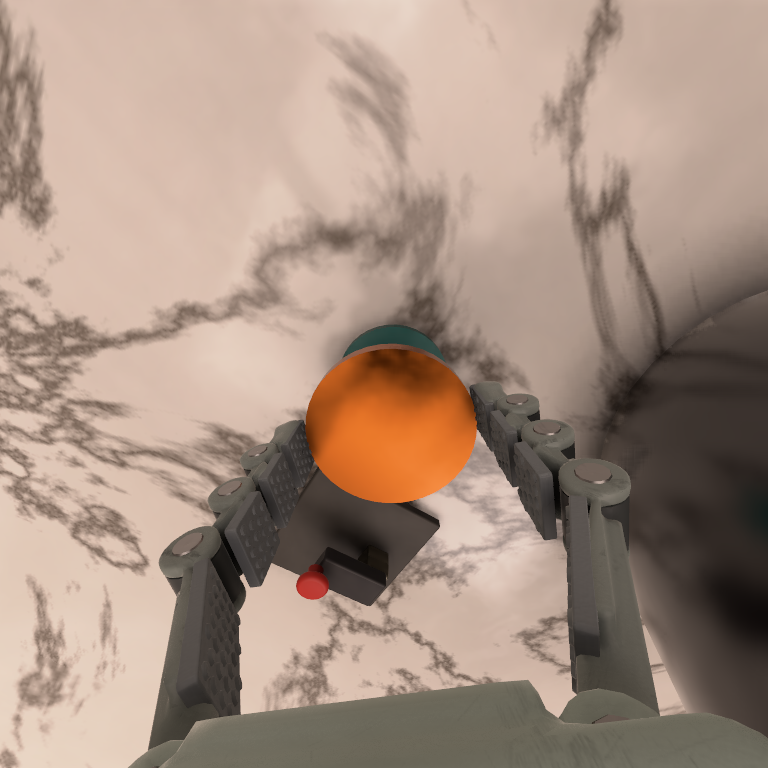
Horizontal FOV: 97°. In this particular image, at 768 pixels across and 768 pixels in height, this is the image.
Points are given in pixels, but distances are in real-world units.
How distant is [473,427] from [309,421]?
0.250 ft

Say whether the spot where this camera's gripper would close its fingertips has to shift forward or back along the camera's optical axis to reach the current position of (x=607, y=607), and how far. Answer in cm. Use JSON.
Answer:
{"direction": "back", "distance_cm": 9.4}

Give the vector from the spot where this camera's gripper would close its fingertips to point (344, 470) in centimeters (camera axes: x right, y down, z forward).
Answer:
(-2.2, 1.9, 1.7)

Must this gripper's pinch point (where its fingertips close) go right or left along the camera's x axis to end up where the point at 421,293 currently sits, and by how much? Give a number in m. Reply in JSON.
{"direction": "right", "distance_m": 0.019}

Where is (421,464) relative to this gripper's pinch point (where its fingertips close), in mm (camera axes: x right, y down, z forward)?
(16, 16, 15)

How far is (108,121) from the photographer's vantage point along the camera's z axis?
167 millimetres

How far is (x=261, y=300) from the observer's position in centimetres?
19.7

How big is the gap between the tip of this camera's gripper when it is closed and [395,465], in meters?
0.023

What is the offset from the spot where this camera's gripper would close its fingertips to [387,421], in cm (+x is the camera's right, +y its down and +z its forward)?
(-0.1, -0.6, 0.8)

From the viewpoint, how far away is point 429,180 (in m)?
0.175

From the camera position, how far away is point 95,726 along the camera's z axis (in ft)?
1.158

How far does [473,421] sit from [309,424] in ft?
0.249

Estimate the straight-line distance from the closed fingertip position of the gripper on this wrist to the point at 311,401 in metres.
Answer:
0.039

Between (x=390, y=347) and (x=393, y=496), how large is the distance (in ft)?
0.249

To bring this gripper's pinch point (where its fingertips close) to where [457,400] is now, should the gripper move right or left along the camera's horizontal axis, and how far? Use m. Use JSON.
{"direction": "right", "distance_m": 0.031}

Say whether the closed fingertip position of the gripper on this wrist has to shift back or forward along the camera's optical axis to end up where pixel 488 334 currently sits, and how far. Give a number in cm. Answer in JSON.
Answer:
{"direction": "forward", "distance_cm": 5.6}

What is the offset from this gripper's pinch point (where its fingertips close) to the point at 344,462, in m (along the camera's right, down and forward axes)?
(-0.022, 0.015, 0.016)

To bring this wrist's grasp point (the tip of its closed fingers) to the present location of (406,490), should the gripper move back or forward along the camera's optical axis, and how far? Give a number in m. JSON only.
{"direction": "forward", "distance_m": 0.020}

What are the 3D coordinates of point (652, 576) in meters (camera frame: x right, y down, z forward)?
(0.123, 0.088, 0.154)

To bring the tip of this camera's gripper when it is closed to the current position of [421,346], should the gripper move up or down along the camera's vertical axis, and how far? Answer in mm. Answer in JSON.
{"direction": "up", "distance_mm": 45}
